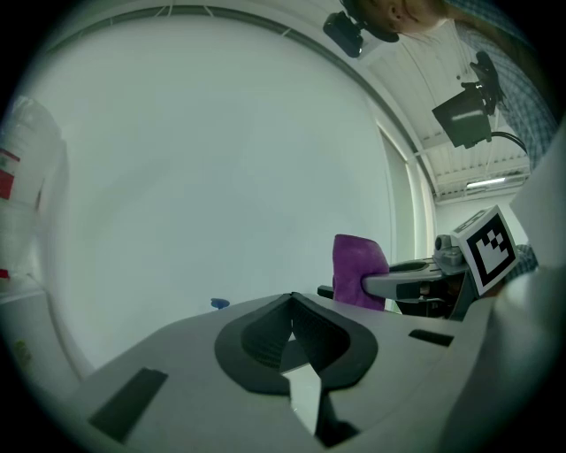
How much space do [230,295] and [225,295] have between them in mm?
11

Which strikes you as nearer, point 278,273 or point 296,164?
point 278,273

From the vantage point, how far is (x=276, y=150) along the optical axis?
380mm

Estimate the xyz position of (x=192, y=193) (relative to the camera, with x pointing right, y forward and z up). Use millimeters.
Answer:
(-215, 269, 74)

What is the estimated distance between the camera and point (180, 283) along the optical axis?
240mm

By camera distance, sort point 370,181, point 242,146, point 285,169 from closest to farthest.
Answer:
point 242,146 → point 285,169 → point 370,181

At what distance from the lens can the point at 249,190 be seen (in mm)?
334

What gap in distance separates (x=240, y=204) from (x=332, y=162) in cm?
40.5

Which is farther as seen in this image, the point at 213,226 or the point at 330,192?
the point at 330,192

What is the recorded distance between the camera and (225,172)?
30.8cm

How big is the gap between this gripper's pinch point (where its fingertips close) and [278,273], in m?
0.252

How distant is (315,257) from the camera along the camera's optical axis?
40.9 cm

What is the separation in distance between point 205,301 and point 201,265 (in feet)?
0.281

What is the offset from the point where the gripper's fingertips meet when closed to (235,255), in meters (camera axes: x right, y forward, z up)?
(-0.127, 0.194, -0.018)

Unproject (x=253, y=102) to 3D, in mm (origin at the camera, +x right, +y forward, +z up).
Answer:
(-111, 358, 426)

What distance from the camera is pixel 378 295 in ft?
0.441

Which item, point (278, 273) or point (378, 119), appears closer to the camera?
point (278, 273)

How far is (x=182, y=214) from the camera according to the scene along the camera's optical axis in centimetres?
25.7

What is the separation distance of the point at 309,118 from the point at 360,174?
1.159 feet

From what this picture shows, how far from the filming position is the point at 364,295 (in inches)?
6.08

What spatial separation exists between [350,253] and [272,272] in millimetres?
225

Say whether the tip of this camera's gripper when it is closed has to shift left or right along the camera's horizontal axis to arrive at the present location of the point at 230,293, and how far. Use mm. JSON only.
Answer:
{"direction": "left", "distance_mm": 140}

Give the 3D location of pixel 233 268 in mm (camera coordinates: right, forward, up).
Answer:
(-124, 298, -103)

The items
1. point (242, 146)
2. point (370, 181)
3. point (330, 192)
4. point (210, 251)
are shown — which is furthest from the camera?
point (370, 181)

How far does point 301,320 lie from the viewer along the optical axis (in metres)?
0.086

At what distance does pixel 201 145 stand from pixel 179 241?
244mm

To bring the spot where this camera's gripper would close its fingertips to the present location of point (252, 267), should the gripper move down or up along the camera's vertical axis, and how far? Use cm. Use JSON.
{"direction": "down", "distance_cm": 5.2}
